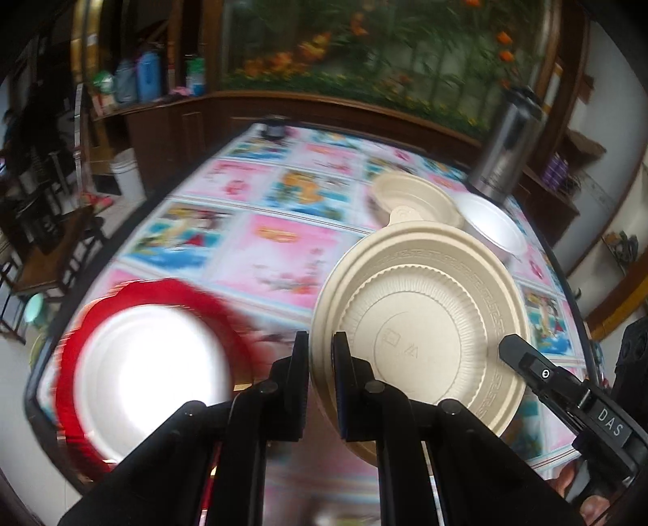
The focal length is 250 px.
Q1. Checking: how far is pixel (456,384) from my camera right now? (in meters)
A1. Maybe 0.145m.

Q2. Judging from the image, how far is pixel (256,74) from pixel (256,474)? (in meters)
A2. Estimated: 1.479m.

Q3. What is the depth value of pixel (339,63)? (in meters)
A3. 0.914m.

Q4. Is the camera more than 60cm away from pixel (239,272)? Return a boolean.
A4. false

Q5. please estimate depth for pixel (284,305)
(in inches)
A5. Roughly 9.6in.

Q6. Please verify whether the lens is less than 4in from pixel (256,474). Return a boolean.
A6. true

